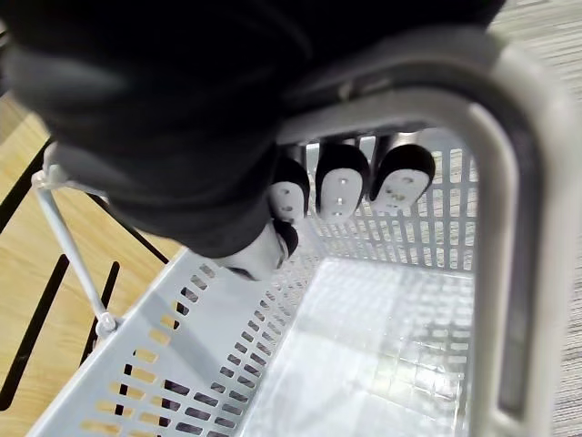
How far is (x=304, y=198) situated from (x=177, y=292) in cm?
17.6

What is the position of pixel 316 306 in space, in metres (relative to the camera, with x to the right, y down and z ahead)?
(0.042, 0.103, 0.360)

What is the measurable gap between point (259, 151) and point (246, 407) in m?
0.329

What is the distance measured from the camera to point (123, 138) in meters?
0.051

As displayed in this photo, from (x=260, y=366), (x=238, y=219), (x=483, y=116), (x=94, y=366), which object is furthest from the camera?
(x=260, y=366)

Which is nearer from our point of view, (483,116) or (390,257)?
(483,116)

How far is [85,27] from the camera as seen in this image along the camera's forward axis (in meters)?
0.040

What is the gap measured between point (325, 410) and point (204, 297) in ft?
0.565

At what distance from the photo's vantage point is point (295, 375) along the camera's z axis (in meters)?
0.317

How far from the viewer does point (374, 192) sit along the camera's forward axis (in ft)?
0.336

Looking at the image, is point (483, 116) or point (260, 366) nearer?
point (483, 116)

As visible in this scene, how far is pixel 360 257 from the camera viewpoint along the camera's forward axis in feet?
1.190

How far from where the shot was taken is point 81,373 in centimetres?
18.0

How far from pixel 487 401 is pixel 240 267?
78mm

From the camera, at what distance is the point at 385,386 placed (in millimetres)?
270

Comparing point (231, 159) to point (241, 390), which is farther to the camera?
point (241, 390)

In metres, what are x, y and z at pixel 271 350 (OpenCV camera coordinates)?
(-0.016, 0.148, 0.333)

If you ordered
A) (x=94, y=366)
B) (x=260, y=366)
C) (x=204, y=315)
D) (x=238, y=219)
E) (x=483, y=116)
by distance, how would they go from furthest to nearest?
1. (x=260, y=366)
2. (x=204, y=315)
3. (x=94, y=366)
4. (x=238, y=219)
5. (x=483, y=116)

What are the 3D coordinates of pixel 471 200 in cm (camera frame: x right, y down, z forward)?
(15.5, -2.3, 22.6)

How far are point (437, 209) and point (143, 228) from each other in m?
0.249

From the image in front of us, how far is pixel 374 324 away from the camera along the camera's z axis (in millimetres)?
312

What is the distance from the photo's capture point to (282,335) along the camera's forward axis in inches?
13.64

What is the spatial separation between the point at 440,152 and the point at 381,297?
186mm
